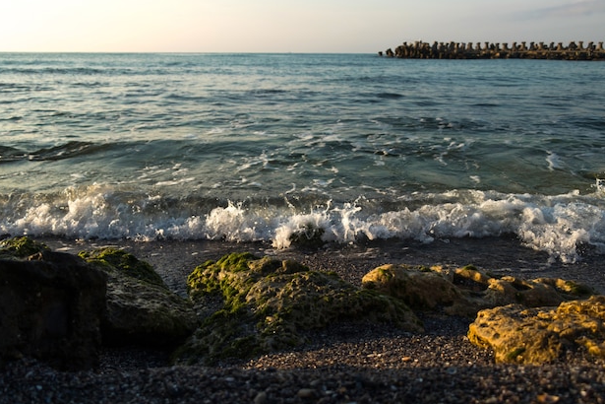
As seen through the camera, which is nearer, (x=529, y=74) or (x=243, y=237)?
(x=243, y=237)

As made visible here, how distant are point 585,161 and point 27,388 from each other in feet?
39.5

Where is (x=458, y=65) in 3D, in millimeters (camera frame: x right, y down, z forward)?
(15874, -13827, 50690)

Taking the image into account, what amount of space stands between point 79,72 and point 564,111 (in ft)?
120

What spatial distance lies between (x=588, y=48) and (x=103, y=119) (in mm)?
62826

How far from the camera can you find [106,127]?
15.8 metres

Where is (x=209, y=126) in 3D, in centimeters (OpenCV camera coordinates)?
(-296, -238, 1583)

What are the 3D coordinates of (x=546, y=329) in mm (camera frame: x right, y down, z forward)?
(1842, 962, 3773)

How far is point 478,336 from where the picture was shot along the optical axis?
13.3 ft

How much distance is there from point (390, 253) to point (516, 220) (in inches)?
88.9

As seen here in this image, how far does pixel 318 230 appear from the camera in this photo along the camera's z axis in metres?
7.44

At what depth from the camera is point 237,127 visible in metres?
15.7

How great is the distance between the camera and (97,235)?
775cm

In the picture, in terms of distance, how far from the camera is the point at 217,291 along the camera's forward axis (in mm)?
5224

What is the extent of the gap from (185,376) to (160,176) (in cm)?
775

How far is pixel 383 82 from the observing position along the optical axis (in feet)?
103

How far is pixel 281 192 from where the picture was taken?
9.32 meters

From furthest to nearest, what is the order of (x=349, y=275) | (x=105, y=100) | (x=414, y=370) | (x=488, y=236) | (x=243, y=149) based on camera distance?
1. (x=105, y=100)
2. (x=243, y=149)
3. (x=488, y=236)
4. (x=349, y=275)
5. (x=414, y=370)

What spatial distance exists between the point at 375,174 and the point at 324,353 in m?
7.01

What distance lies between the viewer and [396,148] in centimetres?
1293

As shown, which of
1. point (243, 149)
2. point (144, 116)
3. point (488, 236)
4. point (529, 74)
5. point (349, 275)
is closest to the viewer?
point (349, 275)

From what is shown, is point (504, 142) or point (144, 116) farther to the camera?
point (144, 116)

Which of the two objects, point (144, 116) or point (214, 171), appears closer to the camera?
point (214, 171)
